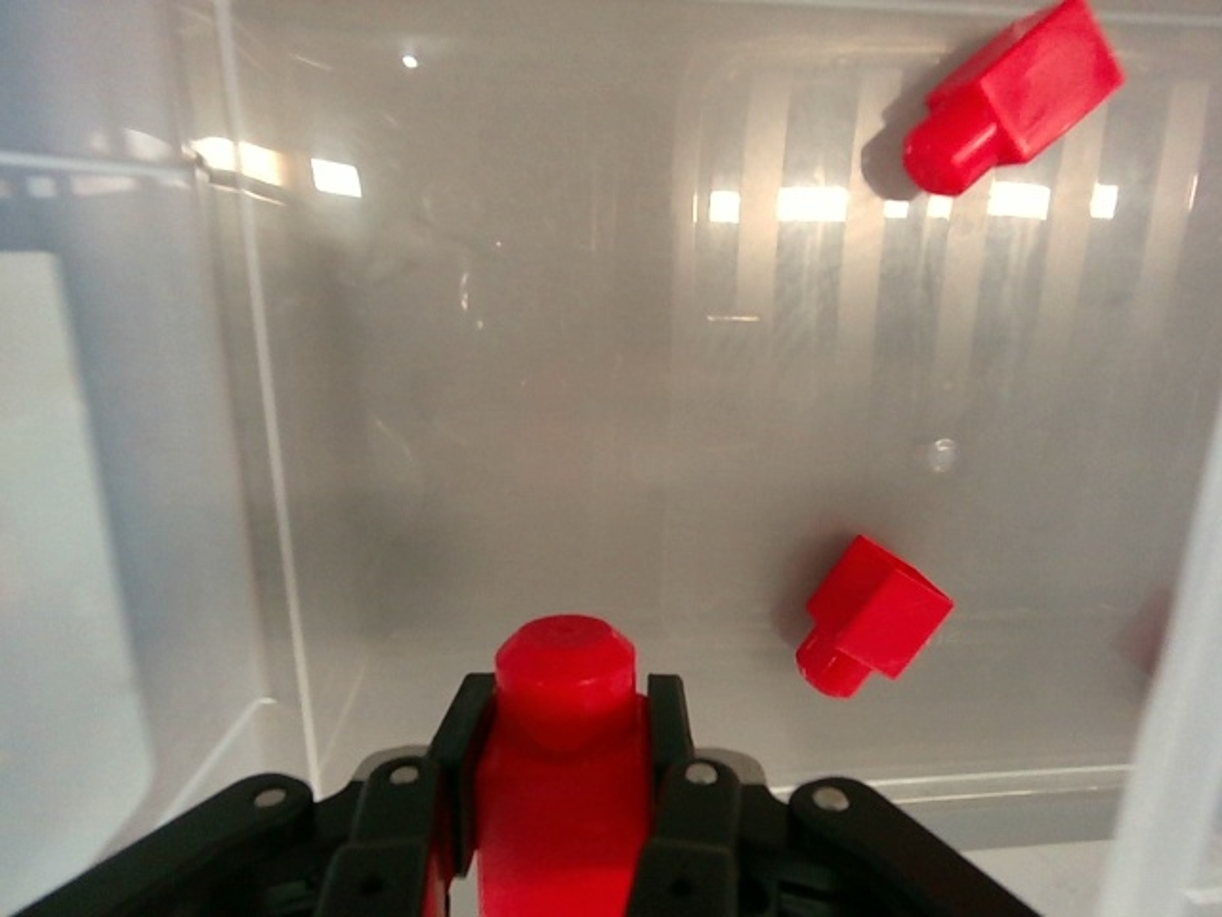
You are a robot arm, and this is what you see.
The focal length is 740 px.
Jaw opening for the red block @ (875,610) (inches)?
Answer:
I'd put it at 1.6 inches.
the depth at the red block @ (875,610) (inches)?
Answer:
About 10.5 inches.
Looking at this picture, how long is the red block @ (875,610) (inches)?
Answer:
I make the red block @ (875,610) about 2.3 inches.
